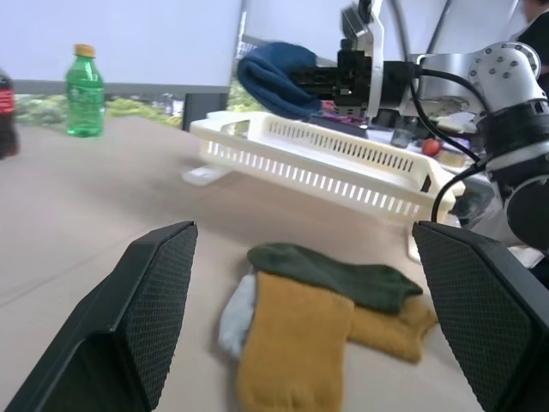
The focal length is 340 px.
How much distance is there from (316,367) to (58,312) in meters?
0.191

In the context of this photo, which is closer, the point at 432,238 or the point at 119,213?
the point at 432,238

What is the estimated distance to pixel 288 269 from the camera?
31.3 centimetres

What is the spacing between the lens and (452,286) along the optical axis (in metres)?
0.081

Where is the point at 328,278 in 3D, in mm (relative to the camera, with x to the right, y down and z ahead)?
(52, 68, 325)

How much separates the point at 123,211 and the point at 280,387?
0.286 metres

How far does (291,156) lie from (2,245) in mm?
297

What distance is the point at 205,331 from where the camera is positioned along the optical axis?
261mm

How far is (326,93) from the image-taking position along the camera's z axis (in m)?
0.341

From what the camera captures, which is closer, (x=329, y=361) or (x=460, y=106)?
(x=329, y=361)

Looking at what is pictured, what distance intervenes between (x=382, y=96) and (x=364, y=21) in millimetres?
75

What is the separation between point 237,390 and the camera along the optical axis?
221 millimetres

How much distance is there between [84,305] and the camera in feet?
0.201

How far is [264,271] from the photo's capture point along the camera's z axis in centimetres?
31.1

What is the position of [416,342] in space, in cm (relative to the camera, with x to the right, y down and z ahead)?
(12.0, 11.5, 28.5)

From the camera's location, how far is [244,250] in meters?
0.382

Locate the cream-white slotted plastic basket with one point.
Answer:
(317, 154)

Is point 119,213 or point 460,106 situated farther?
point 119,213
